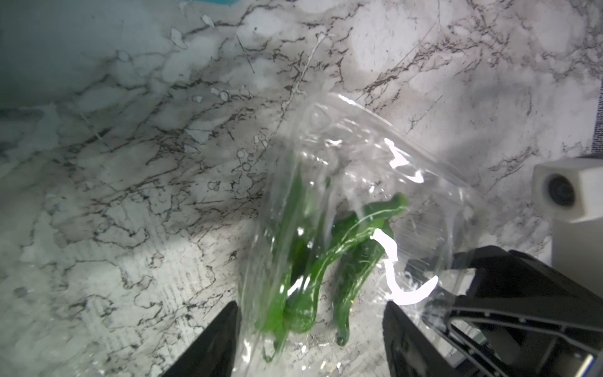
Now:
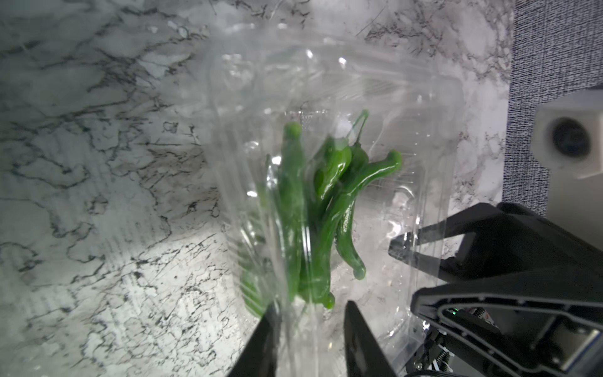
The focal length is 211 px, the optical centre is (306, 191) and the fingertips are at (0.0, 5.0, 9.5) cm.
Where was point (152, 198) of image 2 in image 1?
[199, 251]
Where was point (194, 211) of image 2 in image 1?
[234, 259]
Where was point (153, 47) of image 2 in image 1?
[198, 115]
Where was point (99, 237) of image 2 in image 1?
[157, 287]
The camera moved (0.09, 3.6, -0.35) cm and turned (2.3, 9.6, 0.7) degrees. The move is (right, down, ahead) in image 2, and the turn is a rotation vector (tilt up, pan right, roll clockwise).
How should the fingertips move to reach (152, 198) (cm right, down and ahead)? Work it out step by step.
In image 1: (199, 251)
Lens distortion: small
With the camera's turn undone = (199, 251) rotated by (-2.3, -9.6, -0.7) degrees = (149, 269)
Shift in y = 269 - 198 = 71 px
Pixels from centre = 269 - 191 = 78 px
Depth = (focal length * move down - pixels from centre * move ahead) / shift = (211 * 3.6 - 78 * (-0.35)) / 71 = (759.6 - (-27.3)) / 71 = 786.9 / 71 = 11.1 cm
Right of the camera = (x - centre x) * depth / focal length = (152 - 306) * 11.1 / 211 = -8.1 cm
Down from the camera = (y - centre y) * depth / focal length = (198 - 191) * 11.1 / 211 = 0.4 cm
From the fingertips = (right, down, depth) - fingertips = (-8.1, 0.4, 11.1) - (0.0, 5.0, 9.5) = (-8.1, -4.6, 1.6) cm
Between the fingers? no
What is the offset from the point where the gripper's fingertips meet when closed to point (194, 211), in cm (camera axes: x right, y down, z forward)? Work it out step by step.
In image 1: (234, 259)
Lens distortion: small
With the camera's turn undone = (234, 259) rotated by (-2.3, -9.6, -0.7) degrees = (191, 275)
Shift in y = 275 - 211 = 64 px
Pixels from centre = 275 - 191 = 84 px
Depth = (focal length * move down - pixels from centre * move ahead) / shift = (211 * 3.6 - 84 * (-0.35)) / 64 = (759.6 - (-29.4)) / 64 = 789 / 64 = 12.3 cm
Right of the camera = (x - centre x) * depth / focal length = (194 - 306) * 12.3 / 211 = -6.5 cm
Down from the camera = (y - centre y) * depth / focal length = (211 - 191) * 12.3 / 211 = 1.2 cm
From the fingertips = (right, down, depth) - fingertips = (-6.5, 1.2, 12.3) - (0.0, 5.0, 9.5) = (-6.5, -3.8, 2.8) cm
Between the fingers? no
